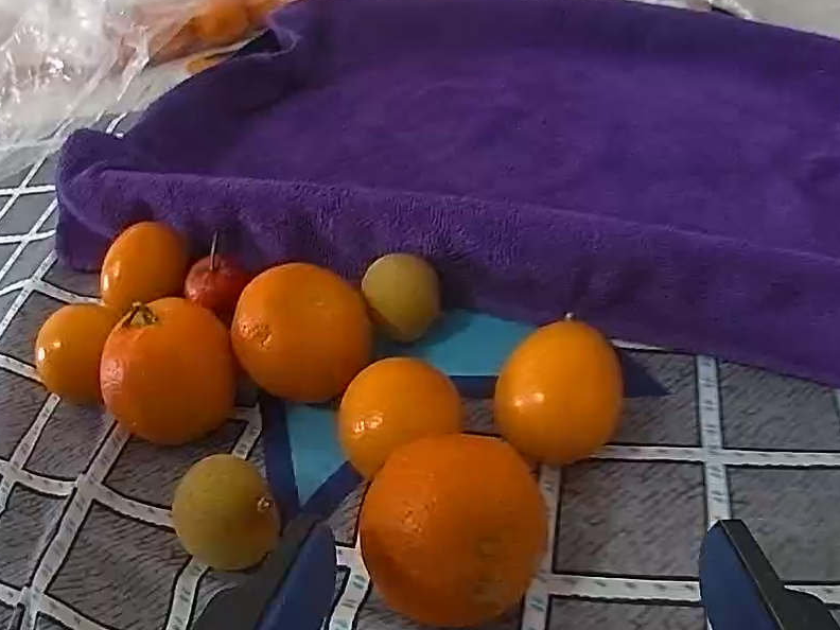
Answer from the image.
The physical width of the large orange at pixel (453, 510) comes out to 3.8 centimetres.
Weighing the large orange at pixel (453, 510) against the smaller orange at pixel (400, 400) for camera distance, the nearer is the large orange.
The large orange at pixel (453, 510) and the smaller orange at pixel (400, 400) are 3.6 centimetres apart.
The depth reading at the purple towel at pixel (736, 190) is 23.9 centimetres.
